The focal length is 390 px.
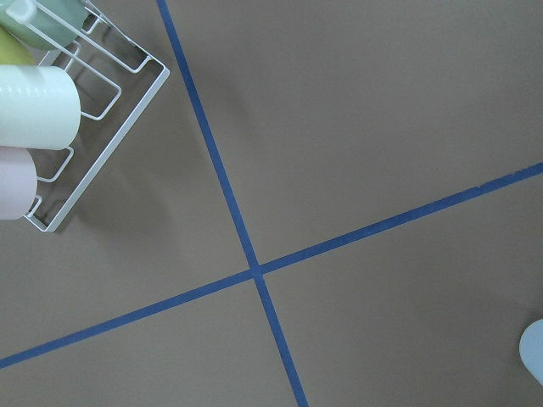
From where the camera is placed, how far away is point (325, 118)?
40.7 cm

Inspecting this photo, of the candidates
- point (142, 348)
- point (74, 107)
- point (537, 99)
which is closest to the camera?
point (74, 107)

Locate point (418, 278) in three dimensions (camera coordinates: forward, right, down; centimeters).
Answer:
(38.3, 14.2, 7.1)

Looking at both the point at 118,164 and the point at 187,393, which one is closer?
the point at 187,393

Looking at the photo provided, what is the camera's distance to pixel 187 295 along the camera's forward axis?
0.416 meters

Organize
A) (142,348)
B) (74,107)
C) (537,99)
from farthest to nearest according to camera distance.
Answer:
1. (142,348)
2. (537,99)
3. (74,107)

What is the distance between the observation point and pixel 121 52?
0.442 metres

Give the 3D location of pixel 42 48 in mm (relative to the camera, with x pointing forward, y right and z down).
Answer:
(368, -215, -147)

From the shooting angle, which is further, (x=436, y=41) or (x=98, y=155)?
(x=98, y=155)

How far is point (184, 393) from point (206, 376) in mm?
31

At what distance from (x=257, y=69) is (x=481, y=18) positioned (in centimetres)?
22.9

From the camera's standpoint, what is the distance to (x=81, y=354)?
0.430 meters

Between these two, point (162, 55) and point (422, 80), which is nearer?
point (422, 80)

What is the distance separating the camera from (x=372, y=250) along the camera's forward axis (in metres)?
0.391

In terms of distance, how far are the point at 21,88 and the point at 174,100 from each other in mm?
151

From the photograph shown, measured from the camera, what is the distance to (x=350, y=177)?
1.309ft

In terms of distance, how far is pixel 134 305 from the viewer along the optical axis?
424 mm

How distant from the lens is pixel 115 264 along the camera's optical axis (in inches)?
16.95

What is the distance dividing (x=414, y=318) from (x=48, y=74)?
0.398m

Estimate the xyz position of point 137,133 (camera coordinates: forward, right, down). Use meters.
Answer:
(0.436, -0.149, -0.080)

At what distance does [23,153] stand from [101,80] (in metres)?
0.137

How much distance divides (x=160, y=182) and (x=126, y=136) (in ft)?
0.218

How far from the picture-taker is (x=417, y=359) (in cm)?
37.8
